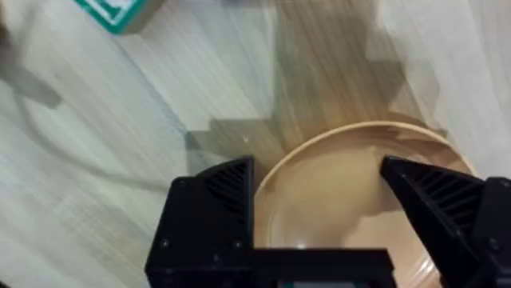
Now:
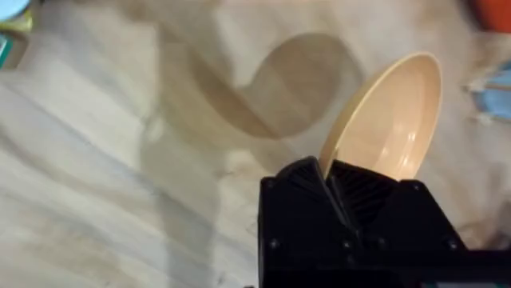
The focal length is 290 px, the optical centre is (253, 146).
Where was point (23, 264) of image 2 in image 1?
[81, 270]
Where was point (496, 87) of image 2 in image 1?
out of view
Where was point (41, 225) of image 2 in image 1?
[110, 235]
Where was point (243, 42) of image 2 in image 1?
[463, 67]
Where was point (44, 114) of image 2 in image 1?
[152, 106]
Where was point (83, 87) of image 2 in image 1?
[211, 83]
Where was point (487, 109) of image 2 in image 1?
out of view
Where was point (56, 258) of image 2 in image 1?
[116, 275]
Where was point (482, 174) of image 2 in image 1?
out of view
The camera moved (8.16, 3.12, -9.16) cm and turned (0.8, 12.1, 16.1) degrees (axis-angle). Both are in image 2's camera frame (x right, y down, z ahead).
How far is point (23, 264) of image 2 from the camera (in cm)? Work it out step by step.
Same point in image 1: (81, 270)
Lens distortion: small
Without the rotation = (81, 270) rotated by (-0.8, -12.1, -16.1) degrees = (36, 354)
Disparity in y = 354 - 264 = 90 px
Pixels from centre = 354 - 146 = 208 px
Depth = (focal length × move down - pixels from centre × move ahead) / disparity = (290 × 3.12 - 208 × (-9.16)) / 90 = (904.8 - (-1905.28)) / 90 = 2810.08 / 90 = 31.2 cm
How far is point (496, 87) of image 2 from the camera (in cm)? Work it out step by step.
Same point in image 1: out of view, so can't triangulate
Depth by eye ≈ 41.5 cm
